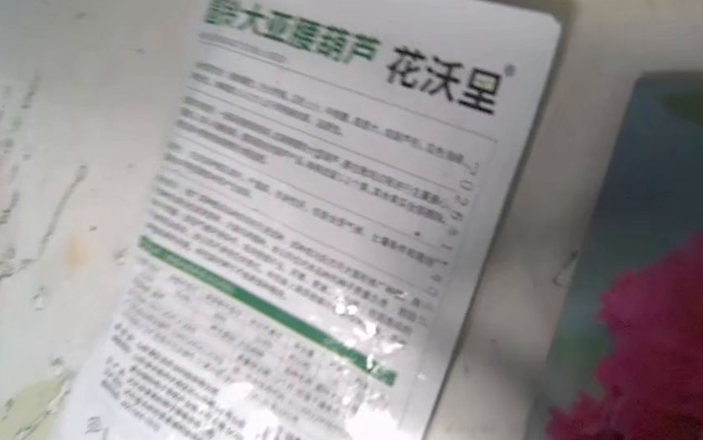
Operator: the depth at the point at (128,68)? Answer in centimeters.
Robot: 18.8 centimeters
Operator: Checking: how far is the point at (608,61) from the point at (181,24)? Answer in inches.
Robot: 5.0 inches
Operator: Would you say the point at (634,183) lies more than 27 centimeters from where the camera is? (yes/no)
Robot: no
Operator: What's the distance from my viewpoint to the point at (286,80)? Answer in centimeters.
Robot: 15.8 centimeters
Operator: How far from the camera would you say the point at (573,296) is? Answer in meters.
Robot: 0.124 meters
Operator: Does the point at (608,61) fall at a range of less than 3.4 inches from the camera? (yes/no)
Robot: no
